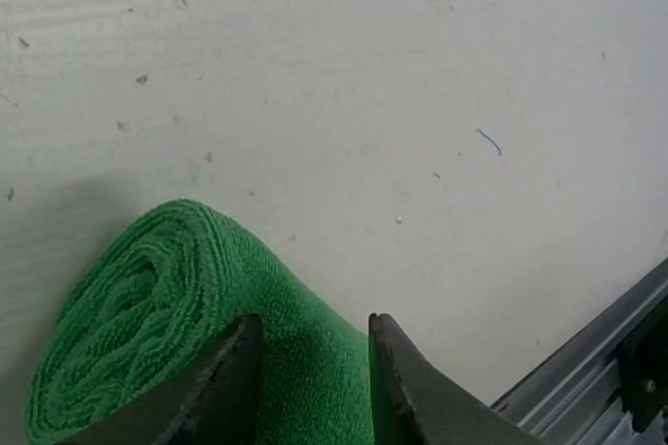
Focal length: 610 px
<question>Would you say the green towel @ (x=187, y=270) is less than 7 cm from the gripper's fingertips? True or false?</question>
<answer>true</answer>
